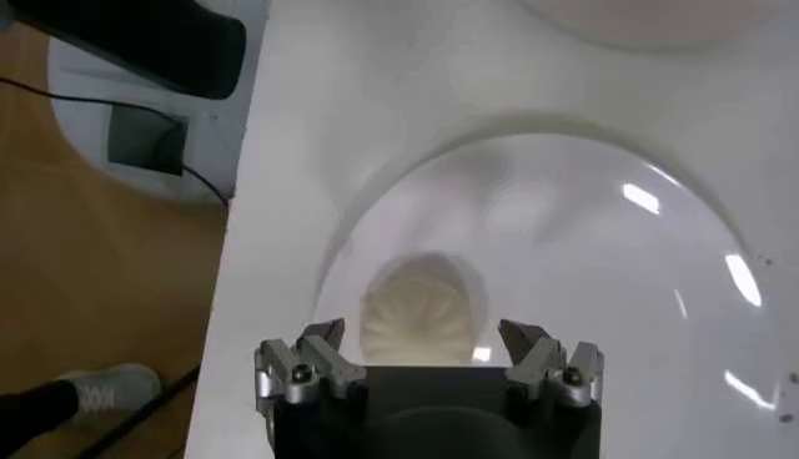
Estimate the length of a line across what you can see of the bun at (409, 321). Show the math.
Physical span ≈ 7.8 cm
Opposite edges: (361, 321), (470, 321)
Span in pixels = 470 - 361 = 109 px
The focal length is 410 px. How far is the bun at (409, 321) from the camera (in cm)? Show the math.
Depth = focal length · physical span / span in pixels = 410 · 7.8 / 109 = 29.3 cm
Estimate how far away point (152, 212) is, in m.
1.000
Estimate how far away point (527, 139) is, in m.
0.288
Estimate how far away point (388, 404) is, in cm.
14.4
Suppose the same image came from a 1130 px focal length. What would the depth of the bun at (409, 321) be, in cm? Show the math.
Depth = focal length · physical span / span in pixels = 1130 · 7.8 / 109 = 80.9 cm
